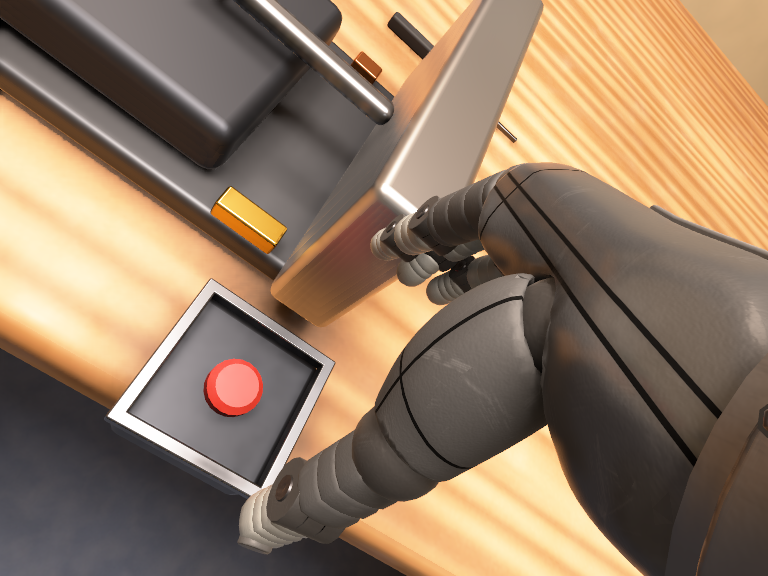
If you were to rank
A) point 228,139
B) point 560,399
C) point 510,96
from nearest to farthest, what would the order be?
1. point 560,399
2. point 228,139
3. point 510,96

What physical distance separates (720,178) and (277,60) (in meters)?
0.806

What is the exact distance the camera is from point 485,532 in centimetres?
32.9

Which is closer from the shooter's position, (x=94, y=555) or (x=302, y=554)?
(x=94, y=555)

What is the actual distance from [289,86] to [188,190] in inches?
3.76

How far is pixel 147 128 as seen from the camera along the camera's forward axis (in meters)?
0.279

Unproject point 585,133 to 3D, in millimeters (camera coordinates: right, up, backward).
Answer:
(246, 189, -612)

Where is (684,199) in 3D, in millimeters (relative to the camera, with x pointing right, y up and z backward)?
(423, 125, -706)

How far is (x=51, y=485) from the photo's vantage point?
84.3cm

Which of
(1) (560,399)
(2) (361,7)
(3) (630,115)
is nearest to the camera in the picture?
(1) (560,399)

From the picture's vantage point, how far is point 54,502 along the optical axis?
838 mm

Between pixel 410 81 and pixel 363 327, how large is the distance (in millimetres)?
179

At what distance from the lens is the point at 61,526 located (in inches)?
32.74

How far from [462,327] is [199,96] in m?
0.232

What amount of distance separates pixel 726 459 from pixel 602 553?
0.406 m

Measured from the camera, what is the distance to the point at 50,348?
9.39 inches

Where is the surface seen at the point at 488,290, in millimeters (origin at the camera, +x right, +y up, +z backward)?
(17, 0, -81)

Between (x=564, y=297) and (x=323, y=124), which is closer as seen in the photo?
(x=564, y=297)

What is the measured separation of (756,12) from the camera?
1.911 meters

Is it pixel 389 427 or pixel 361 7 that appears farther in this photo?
pixel 361 7

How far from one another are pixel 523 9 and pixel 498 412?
1.028ft

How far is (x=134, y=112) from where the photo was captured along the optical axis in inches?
10.48

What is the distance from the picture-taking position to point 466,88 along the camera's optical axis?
0.247 meters
